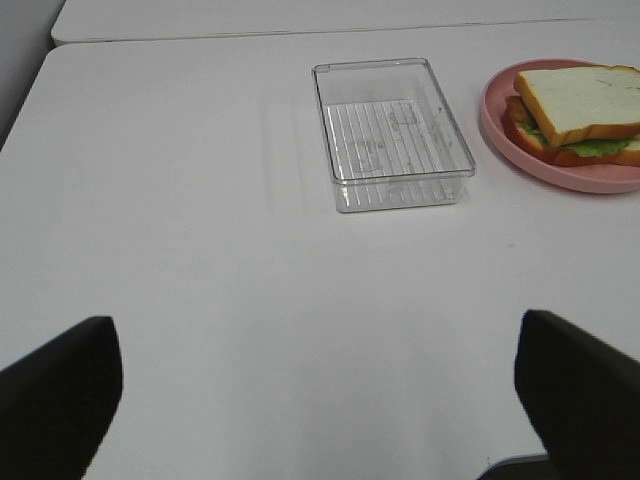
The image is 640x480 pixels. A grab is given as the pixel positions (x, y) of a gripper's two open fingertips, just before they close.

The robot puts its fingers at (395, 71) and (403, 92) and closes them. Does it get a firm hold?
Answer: Yes

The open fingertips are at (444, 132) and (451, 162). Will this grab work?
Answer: No

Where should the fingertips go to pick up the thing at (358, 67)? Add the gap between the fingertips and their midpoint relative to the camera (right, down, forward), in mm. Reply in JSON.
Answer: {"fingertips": [[423, 141], [468, 142]], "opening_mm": 47, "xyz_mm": [134, -80, 517]}

